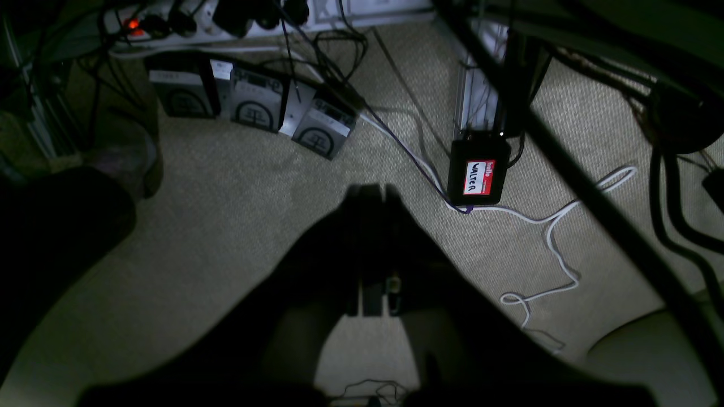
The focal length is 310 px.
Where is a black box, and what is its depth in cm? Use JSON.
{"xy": [478, 172], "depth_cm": 59.1}
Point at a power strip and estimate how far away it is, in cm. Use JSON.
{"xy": [209, 22], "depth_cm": 43.6}
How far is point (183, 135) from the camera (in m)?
0.620
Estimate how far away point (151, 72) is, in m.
0.520
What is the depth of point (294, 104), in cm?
57.0
